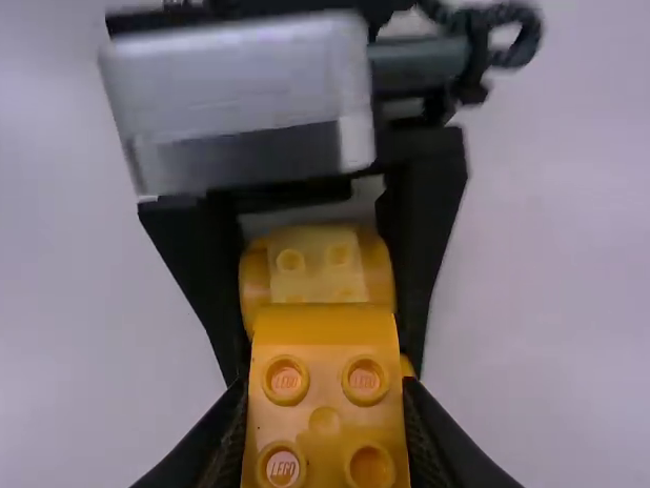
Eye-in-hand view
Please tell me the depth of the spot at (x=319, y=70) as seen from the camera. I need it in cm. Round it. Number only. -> 7
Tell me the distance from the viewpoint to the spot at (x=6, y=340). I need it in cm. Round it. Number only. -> 17
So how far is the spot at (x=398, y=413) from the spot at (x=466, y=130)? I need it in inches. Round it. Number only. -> 7
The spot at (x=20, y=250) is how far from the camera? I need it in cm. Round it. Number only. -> 19
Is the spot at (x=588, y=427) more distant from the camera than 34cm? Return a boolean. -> false
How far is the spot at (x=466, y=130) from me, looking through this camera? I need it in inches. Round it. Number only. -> 9
